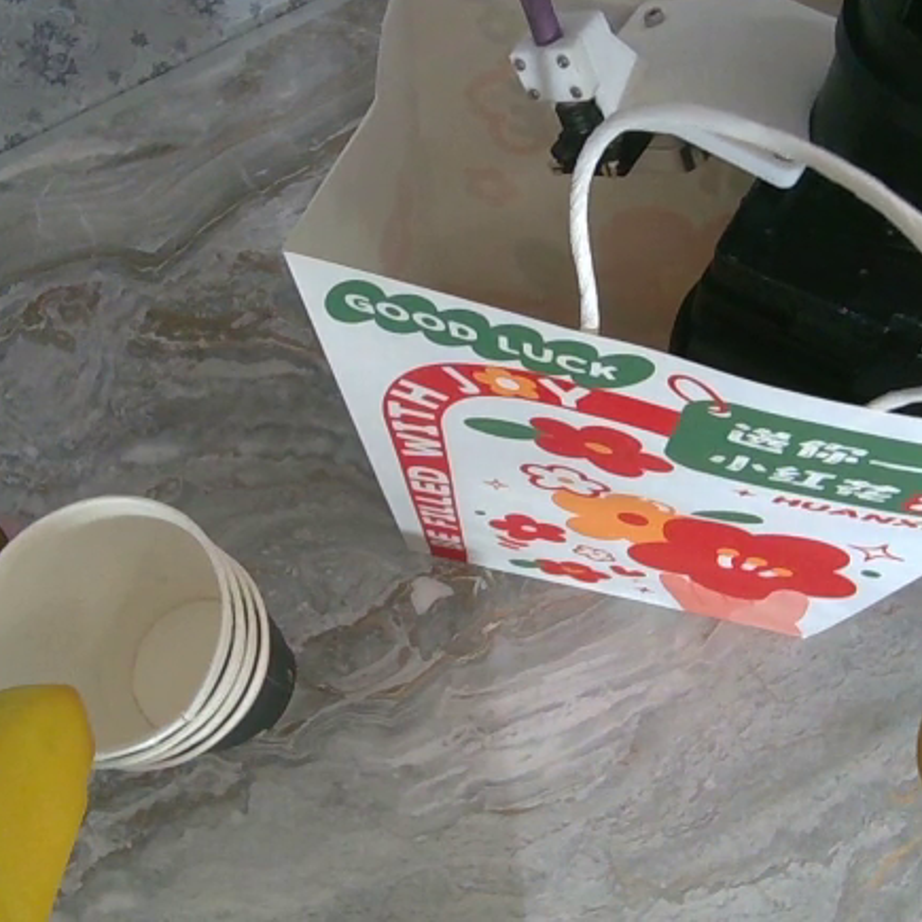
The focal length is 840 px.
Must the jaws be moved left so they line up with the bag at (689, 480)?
No.
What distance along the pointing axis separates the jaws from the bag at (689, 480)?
About 159 mm.
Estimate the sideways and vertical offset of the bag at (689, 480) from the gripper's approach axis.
60 mm right, then 60 mm down.
